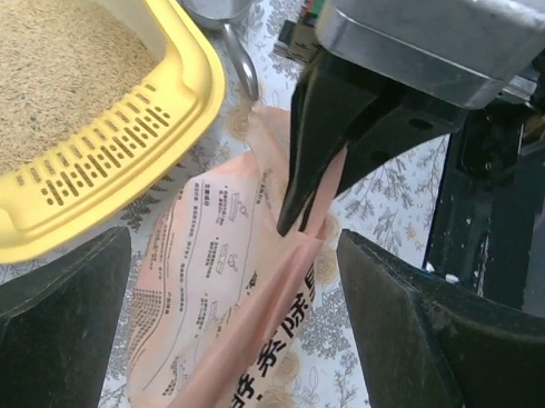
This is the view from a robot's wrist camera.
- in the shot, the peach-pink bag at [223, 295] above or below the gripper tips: below
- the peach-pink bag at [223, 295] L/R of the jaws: left
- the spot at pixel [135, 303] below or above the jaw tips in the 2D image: below
